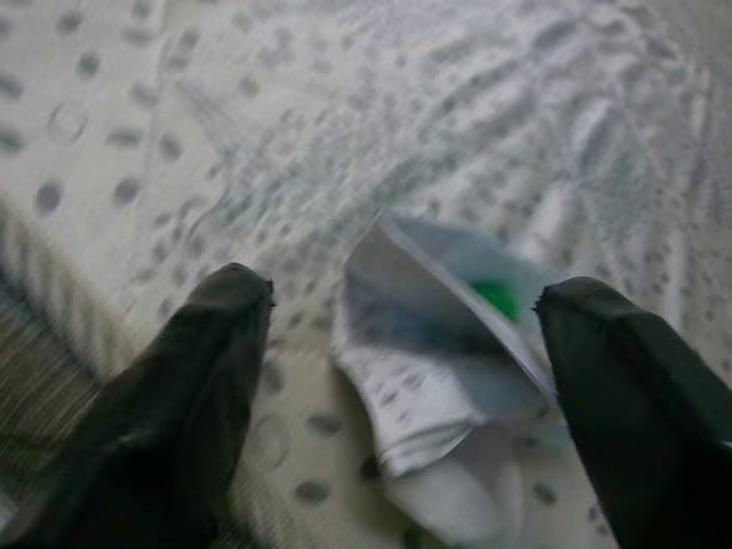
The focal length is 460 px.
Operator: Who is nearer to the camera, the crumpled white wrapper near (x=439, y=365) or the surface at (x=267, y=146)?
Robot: The crumpled white wrapper near (x=439, y=365)
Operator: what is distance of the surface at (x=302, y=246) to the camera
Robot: 12.9 cm
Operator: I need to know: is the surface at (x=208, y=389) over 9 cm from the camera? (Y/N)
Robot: N
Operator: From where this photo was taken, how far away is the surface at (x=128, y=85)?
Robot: 12.7 cm
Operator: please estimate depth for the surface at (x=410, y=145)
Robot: 17.0 cm
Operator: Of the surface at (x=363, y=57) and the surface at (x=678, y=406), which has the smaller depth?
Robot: The surface at (x=678, y=406)
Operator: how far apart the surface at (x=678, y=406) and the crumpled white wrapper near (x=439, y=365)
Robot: 5.7 cm
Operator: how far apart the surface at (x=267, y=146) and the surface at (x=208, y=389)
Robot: 9.3 cm
